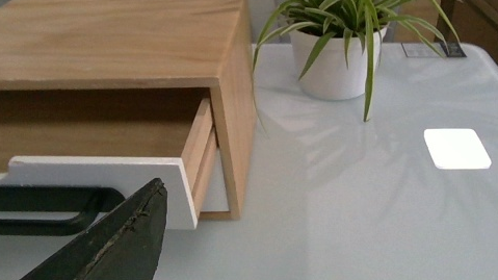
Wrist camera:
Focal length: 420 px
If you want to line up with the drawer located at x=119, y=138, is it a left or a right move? Left.
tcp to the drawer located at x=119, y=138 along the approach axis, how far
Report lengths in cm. 30.3 cm.
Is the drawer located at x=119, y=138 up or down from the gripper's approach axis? Down.
